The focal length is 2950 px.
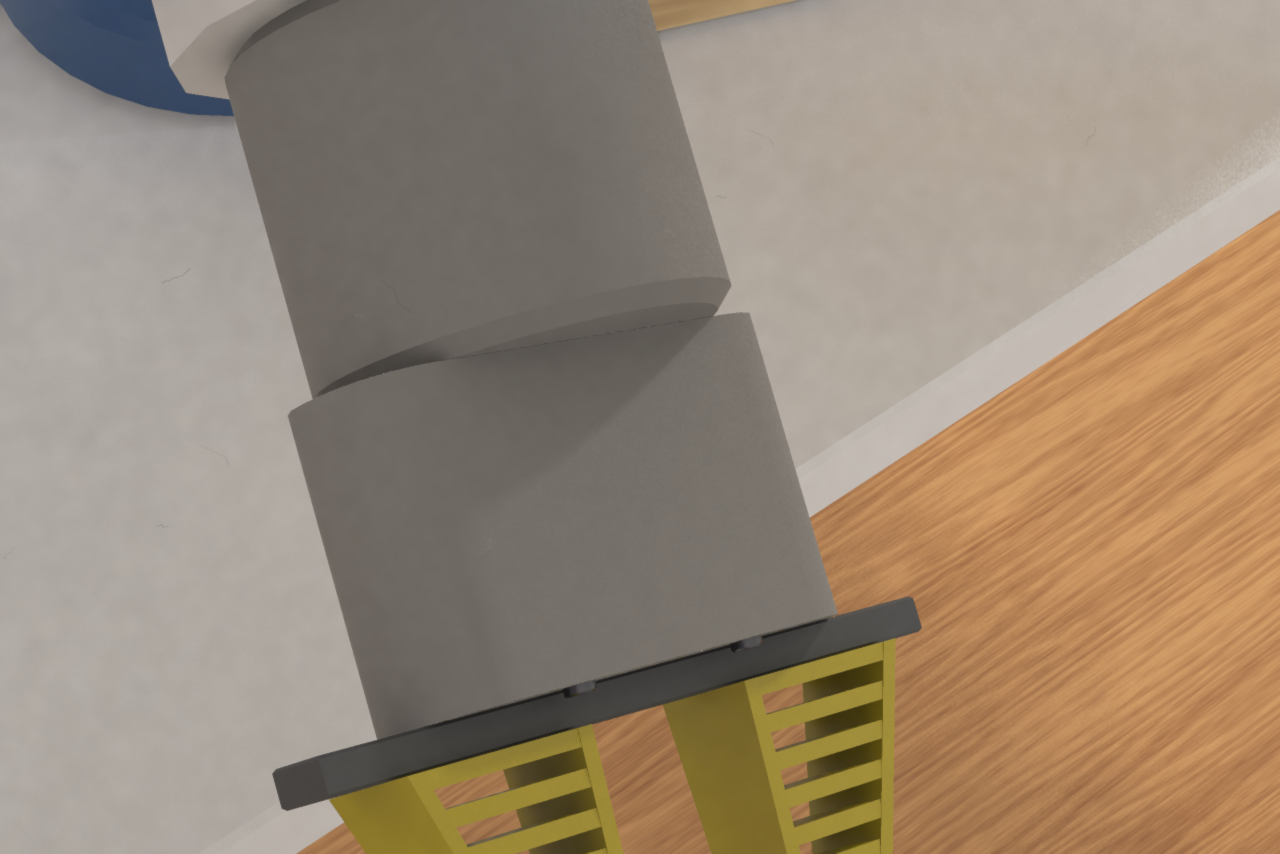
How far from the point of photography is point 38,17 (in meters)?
0.795

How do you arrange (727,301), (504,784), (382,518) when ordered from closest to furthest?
(382,518) → (727,301) → (504,784)

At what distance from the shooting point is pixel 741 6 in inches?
32.84

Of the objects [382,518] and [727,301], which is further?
[727,301]

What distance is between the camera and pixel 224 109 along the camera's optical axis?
2.621 ft

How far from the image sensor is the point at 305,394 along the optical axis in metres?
0.757

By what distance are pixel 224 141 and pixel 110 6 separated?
0.048 meters

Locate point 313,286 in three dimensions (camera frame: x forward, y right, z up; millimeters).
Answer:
(431, -48, 21)

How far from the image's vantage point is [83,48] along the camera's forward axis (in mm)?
792

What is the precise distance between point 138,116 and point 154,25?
0.035 m

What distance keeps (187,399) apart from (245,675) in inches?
3.23

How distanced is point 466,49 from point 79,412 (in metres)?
0.353

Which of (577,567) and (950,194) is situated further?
(950,194)

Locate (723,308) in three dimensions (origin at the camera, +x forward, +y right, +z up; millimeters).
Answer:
(782, 22, 31)

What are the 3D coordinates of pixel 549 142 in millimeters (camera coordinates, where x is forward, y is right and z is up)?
(421, -13, 41)

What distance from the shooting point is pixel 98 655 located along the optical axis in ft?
2.333

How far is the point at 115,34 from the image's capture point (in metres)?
0.780

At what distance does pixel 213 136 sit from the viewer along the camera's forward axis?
0.802 m

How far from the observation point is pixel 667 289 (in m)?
0.427

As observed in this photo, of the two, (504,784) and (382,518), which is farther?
(504,784)

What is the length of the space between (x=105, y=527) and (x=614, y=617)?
0.330 meters

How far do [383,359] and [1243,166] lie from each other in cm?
45.3

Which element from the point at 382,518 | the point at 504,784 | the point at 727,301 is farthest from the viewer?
the point at 504,784
